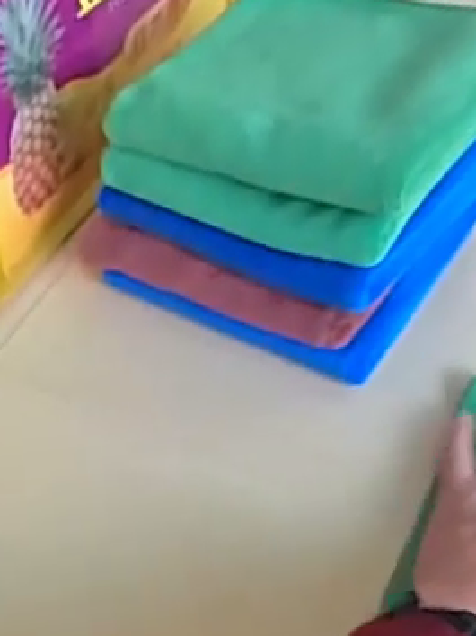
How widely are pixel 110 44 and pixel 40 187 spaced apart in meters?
0.101

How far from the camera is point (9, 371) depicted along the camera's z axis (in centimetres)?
60.7

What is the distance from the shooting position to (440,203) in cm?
59.6

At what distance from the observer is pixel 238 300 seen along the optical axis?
0.589 m

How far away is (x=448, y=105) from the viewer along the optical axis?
53.2 cm

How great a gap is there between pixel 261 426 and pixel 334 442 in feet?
0.145

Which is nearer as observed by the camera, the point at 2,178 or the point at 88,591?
the point at 88,591

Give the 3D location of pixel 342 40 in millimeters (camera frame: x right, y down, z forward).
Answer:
(55, -148, 592)

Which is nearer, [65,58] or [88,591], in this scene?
[88,591]

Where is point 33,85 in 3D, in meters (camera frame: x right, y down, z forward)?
(-0.119, -0.133, 0.613)

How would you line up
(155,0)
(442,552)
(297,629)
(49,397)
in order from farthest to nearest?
(155,0), (49,397), (297,629), (442,552)

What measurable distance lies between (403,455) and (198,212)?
17.2cm

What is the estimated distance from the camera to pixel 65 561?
1.862 ft

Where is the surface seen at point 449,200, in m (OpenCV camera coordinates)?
(0.119, -0.064, 0.607)

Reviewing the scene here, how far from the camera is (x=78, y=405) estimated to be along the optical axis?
1.980 ft

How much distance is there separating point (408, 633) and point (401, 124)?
0.244m

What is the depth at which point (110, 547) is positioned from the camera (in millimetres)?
573

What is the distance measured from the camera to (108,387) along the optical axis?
23.97 inches

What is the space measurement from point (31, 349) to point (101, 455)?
0.259ft

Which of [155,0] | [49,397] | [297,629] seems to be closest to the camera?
[297,629]

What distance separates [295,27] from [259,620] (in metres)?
0.332

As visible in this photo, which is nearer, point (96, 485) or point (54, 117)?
point (96, 485)

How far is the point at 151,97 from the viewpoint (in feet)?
1.817
